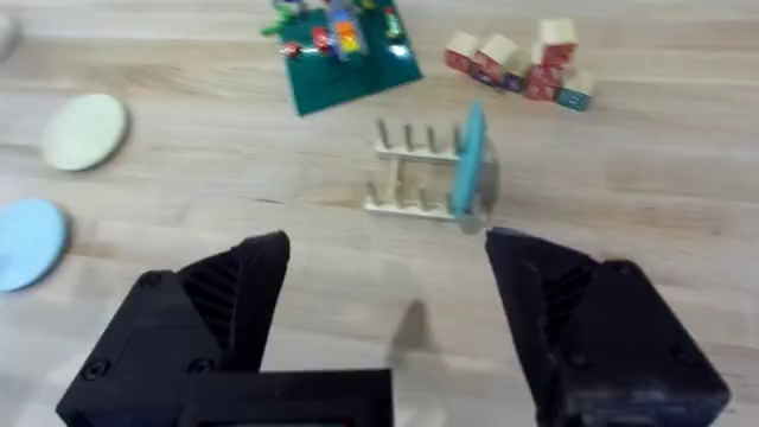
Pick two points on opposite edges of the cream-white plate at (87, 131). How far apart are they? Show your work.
Real span ~ 11.8 cm
Edges: (52, 165), (119, 99)
Span in the image = sqrt((119 - 52)**2 + (165 - 99)**2) = 94 px
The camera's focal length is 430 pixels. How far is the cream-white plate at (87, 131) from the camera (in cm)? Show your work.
Distance = focal length * real span / span in the image = 430 * 11.8 / 94 = 54.0 cm
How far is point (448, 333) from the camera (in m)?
0.413
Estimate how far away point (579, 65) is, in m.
0.499
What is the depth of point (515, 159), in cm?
46.7
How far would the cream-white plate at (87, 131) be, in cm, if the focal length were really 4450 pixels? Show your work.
Distance = focal length * real span / span in the image = 4450 * 11.8 / 94 = 558.6 cm
